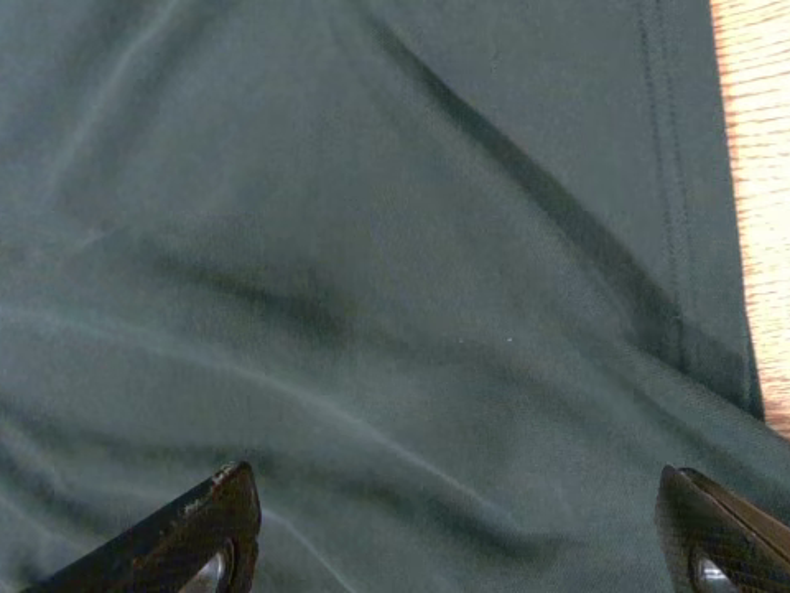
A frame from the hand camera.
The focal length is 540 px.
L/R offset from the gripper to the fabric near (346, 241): 2 inches left.
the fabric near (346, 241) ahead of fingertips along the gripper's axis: 5 inches.
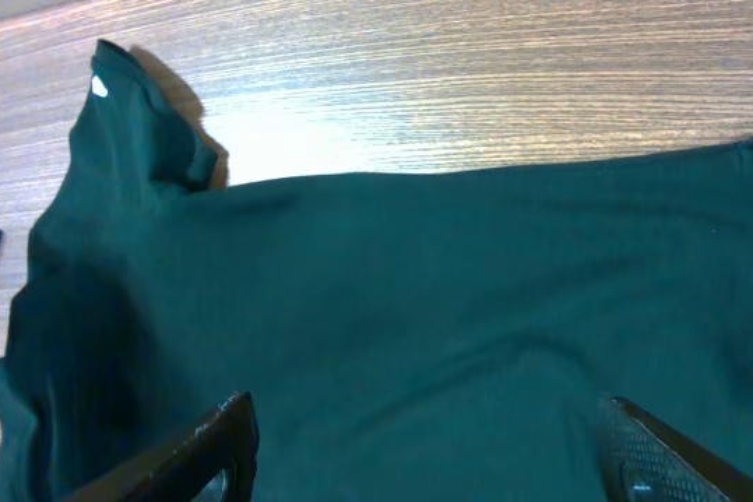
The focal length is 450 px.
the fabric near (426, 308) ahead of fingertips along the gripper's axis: 6 inches.
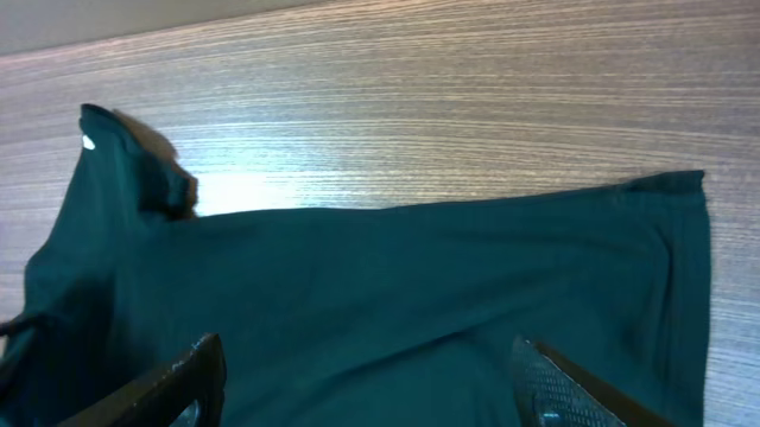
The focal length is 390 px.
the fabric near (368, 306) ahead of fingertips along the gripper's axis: 6 inches.
